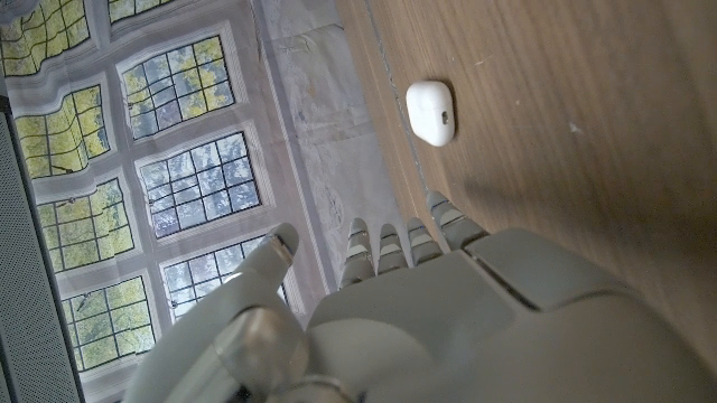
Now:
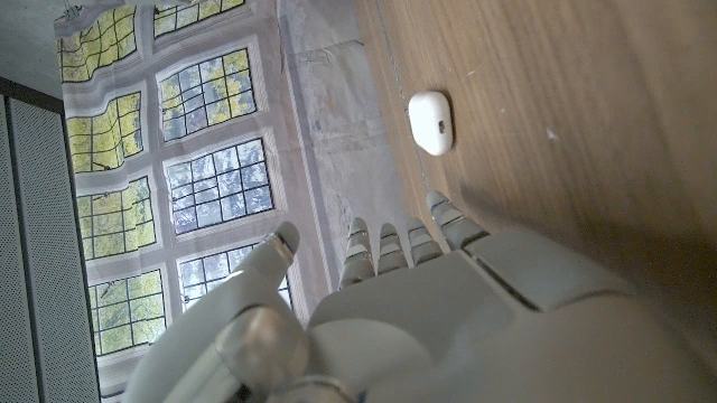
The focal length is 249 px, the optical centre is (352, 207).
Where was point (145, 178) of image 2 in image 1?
[115, 180]
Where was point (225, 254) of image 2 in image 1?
[212, 255]
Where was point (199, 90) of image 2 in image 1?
[169, 81]
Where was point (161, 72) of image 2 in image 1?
[123, 62]
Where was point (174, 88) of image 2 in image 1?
[139, 81]
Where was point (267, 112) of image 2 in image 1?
[246, 104]
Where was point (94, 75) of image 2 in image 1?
[42, 67]
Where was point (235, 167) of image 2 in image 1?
[216, 163]
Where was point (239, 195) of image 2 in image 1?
[222, 192]
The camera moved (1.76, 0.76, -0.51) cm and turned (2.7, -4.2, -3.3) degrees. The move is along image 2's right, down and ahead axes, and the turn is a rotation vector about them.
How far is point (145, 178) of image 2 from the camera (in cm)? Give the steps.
Match in image 1: (115, 180)
Lens distortion: small
Corrected for the turn = (115, 180) rotated by (-2.7, 4.2, 3.3) degrees = (150, 181)
Parallax in x = 150 - 145 = 5 px, too small to triangulate
Depth ≈ 66.0 cm
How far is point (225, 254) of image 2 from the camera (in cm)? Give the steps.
Match in image 1: (212, 255)
Lens distortion: small
Corrected for the turn = (212, 255) rotated by (-2.7, 4.2, 3.3) degrees = (231, 258)
Parallax in x = 231 - 225 = 6 px, too small to triangulate
Depth ≈ 59.5 cm
